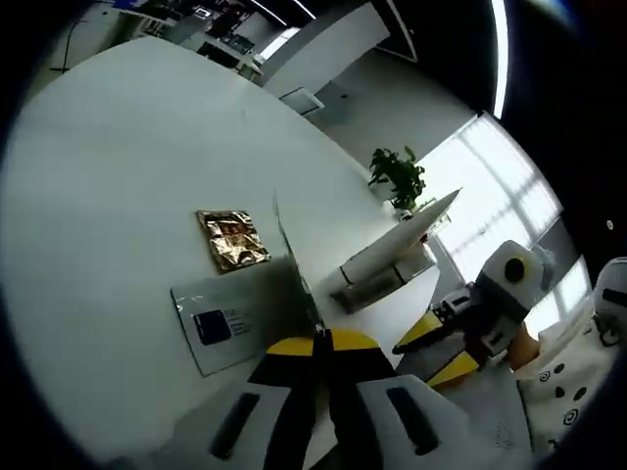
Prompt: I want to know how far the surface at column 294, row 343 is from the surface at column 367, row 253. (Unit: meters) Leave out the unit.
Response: 0.143

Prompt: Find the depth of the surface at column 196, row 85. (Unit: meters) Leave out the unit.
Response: 0.321

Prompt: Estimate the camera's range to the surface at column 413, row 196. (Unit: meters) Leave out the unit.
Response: 1.026

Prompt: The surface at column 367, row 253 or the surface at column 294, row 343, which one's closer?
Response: surface at column 294, row 343

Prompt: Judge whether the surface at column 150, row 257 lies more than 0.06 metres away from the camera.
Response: yes

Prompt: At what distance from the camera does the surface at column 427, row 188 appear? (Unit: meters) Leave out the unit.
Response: 2.330

